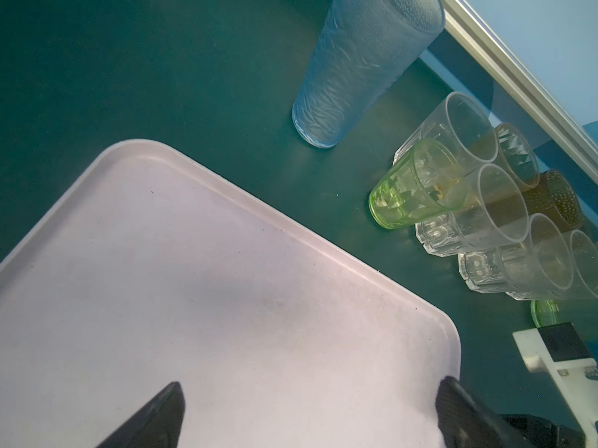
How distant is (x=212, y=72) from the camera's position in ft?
0.874

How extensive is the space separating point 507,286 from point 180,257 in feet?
1.166

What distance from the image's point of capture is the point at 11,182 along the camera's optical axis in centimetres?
17.6

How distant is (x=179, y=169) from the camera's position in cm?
22.1

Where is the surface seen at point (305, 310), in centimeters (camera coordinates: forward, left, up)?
(21.9, -0.6, -7.3)

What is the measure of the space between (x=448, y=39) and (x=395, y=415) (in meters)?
0.523

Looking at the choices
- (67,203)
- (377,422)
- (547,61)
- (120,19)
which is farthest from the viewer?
(547,61)

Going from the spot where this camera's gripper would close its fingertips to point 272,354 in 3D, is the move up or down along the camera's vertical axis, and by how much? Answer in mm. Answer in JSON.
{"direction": "down", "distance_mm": 40}

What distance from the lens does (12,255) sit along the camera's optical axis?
15.9 cm

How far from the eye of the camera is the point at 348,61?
20.4 cm

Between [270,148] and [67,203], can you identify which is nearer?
[67,203]

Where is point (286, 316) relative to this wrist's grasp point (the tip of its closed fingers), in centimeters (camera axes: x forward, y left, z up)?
(12.1, 1.4, -1.6)

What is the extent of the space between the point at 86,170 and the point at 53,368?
0.401 feet

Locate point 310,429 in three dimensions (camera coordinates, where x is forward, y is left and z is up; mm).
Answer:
(187, -9, -152)

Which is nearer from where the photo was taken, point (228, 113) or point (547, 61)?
point (228, 113)

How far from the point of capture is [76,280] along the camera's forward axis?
169 mm

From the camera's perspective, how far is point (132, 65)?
23.6 cm

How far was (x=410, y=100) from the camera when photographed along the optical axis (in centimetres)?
40.6

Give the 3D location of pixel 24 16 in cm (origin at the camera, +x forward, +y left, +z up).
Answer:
(21.5, 20.8, 14.7)

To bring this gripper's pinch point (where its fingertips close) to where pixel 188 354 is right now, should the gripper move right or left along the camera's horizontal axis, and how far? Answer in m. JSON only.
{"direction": "left", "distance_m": 0.083}

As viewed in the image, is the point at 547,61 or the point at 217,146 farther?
the point at 547,61

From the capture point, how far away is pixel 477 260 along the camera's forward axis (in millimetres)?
303

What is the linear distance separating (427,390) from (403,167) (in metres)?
0.213

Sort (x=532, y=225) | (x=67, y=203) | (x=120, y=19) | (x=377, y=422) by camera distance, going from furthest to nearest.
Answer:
(x=532, y=225), (x=120, y=19), (x=377, y=422), (x=67, y=203)

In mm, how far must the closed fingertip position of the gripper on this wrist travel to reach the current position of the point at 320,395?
133

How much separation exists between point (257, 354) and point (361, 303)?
0.360 ft

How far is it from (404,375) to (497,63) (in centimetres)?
46.2
